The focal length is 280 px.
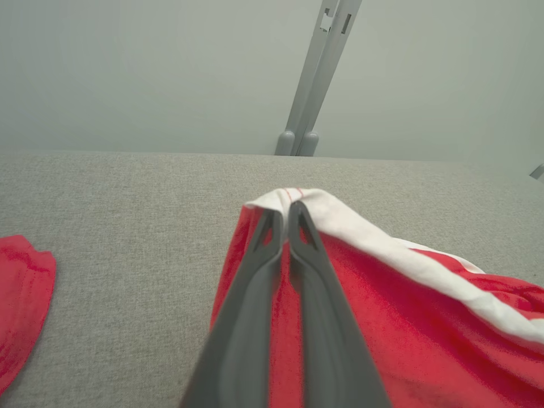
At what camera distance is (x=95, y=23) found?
0.418 m

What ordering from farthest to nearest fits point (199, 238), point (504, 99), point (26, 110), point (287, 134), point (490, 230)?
point (504, 99), point (287, 134), point (26, 110), point (490, 230), point (199, 238)

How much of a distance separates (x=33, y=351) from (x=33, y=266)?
0.174 ft

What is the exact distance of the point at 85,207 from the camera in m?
0.237

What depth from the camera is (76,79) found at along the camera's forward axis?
0.469m

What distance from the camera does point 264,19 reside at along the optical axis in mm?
475

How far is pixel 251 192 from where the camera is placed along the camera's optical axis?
297mm

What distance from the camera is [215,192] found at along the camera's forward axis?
0.936 feet

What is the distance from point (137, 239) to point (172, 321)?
0.075 m

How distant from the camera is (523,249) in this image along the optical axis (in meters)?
0.335

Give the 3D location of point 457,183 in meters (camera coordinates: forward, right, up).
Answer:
(0.421, 0.287, 0.032)

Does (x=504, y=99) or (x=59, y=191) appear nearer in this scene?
(x=59, y=191)

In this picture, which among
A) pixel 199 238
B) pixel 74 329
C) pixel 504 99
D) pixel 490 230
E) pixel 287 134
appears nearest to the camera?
pixel 74 329

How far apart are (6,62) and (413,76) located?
2.609 feet

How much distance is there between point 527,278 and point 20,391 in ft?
1.456

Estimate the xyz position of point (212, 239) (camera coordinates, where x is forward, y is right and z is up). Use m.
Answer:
(0.240, -0.051, -0.031)

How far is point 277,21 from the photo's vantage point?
483 mm

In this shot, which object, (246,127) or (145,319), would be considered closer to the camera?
(145,319)

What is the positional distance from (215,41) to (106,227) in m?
0.401

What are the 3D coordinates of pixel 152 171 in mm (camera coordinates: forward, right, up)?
(296, -127, 34)

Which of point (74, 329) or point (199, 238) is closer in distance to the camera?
point (74, 329)

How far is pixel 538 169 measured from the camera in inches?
41.03

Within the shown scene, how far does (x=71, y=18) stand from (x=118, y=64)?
8.8cm
